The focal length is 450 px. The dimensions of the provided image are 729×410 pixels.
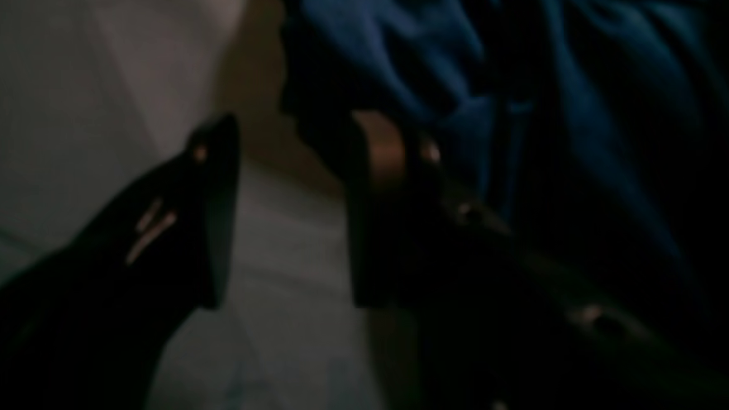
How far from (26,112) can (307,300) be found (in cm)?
14.0

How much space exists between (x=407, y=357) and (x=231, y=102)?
4.69 inches

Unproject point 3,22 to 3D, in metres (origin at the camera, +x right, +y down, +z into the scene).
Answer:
(-0.166, -0.084, 0.183)

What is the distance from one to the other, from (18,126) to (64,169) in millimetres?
30

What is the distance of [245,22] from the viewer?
0.198m

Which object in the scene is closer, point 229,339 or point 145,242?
point 145,242

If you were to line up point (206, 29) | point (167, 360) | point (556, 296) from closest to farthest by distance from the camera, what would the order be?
point (556, 296) → point (167, 360) → point (206, 29)

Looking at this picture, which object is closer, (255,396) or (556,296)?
(556,296)

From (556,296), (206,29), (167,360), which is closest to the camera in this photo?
(556,296)

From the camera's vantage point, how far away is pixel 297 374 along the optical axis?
146 millimetres

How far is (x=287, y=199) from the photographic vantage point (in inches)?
6.64

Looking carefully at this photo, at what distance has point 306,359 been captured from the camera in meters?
0.149

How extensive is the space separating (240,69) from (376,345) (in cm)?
12.5

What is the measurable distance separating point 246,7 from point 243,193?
9.5 cm

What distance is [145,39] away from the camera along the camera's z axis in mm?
188

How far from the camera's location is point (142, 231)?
7.2cm

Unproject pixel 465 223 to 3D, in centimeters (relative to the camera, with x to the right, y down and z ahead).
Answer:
(1.7, 0.3, 8.0)

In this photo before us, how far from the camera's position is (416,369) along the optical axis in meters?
0.151

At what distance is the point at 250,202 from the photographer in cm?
16.6

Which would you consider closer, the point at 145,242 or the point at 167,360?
the point at 145,242

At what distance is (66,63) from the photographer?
17.9 cm

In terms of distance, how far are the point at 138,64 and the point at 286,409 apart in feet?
0.497

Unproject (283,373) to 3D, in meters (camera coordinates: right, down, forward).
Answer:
(-0.027, 0.055, 0.146)
